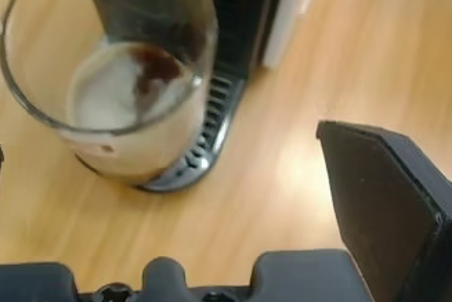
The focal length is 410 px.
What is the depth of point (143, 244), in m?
0.22
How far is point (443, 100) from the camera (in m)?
0.23
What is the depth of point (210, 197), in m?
0.23
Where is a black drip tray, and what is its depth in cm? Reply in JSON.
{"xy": [224, 90], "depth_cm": 21.1}
